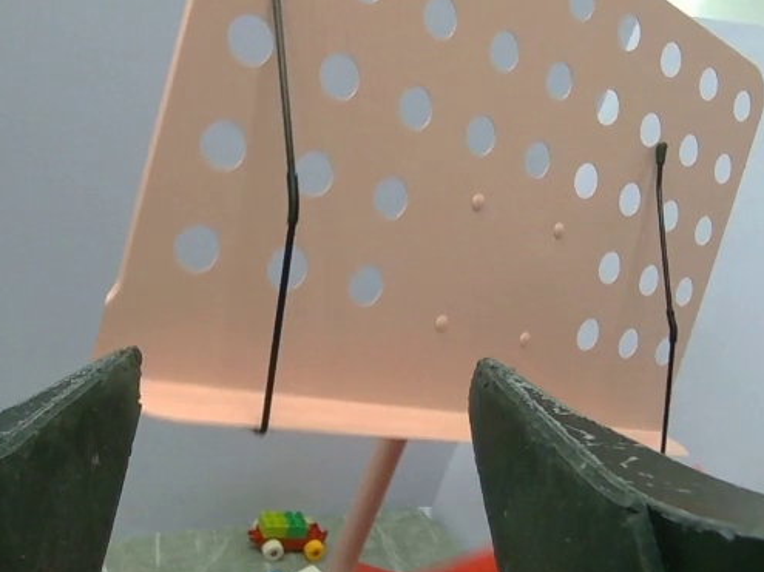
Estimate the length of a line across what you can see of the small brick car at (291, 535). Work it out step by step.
Actual span ~ 11.2 cm
Edges: (249, 534), (326, 537)
Apparent span = sqrt((326 - 249)**2 + (537 - 534)**2) = 77 px
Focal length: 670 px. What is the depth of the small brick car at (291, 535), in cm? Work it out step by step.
Distance from the camera = focal length * actual span / apparent span = 670 * 11.2 / 77 = 97.5 cm
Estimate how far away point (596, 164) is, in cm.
38.1
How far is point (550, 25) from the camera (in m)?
0.340
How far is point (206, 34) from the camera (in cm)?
25.4
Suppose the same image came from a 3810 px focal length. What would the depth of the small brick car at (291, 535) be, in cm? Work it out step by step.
Distance from the camera = focal length * actual span / apparent span = 3810 * 11.2 / 77 = 554.2 cm
